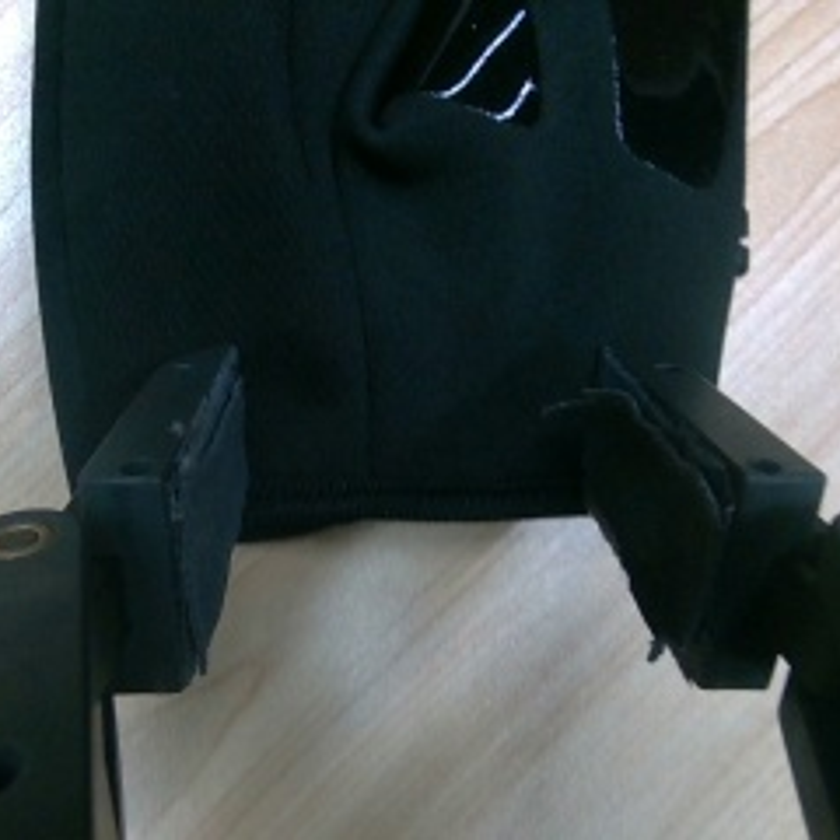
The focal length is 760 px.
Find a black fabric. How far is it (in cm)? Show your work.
Pixel: (302, 215)
Edge pixels: (40, 267), (736, 267)
Apparent size = 736 - 40 = 696 px
Physical size ≈ 9.6 cm
Distance from the camera = focal length * physical size / apparent size = 760 * 9.6 / 696 = 10.5 cm
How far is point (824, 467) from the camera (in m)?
0.124
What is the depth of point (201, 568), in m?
0.079
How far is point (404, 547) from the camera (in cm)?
11.4
